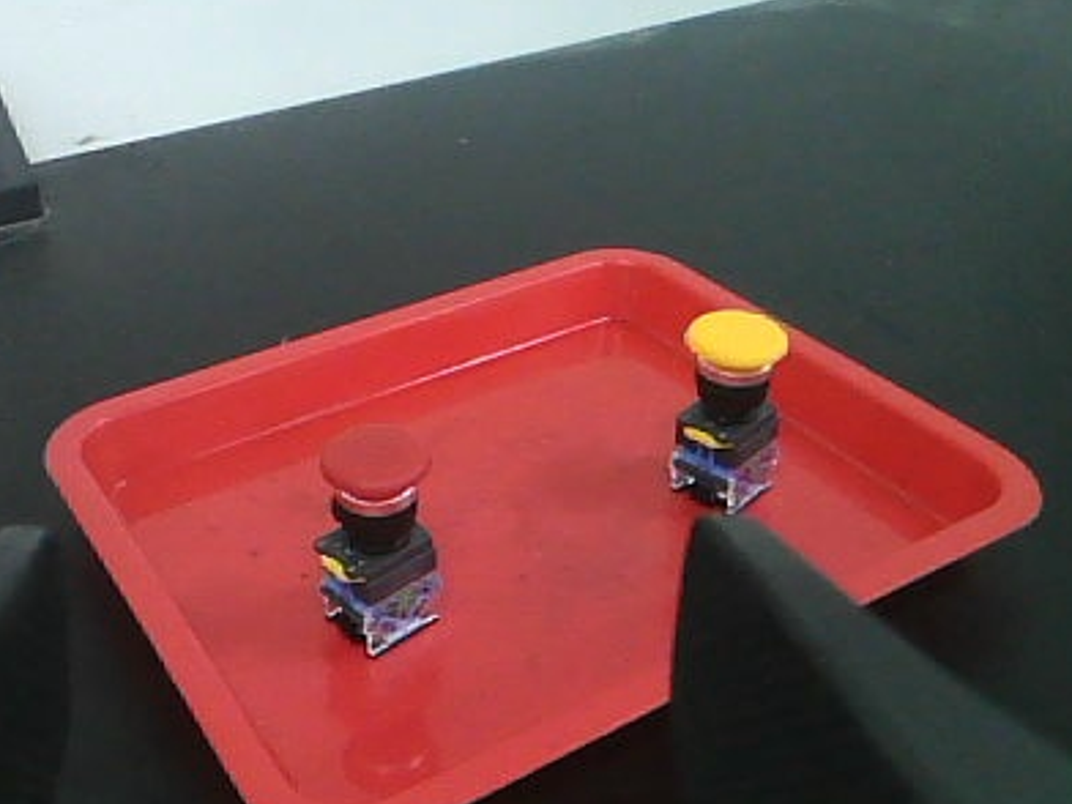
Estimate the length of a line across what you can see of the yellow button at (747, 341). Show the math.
Real span ≈ 3.8 cm
Endpoints: (685, 341), (786, 341)
Span in pixels = 786 - 685 = 101 px
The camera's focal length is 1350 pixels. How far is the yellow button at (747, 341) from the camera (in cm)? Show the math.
Depth = focal length × real span / span in pixels = 1350 × 3.8 / 101 = 50.8 cm
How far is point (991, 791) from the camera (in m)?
0.077
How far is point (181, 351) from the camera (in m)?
0.683
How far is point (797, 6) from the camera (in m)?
1.170
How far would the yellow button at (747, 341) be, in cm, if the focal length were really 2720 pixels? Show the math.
Depth = focal length × real span / span in pixels = 2720 × 3.8 / 101 = 102.3 cm
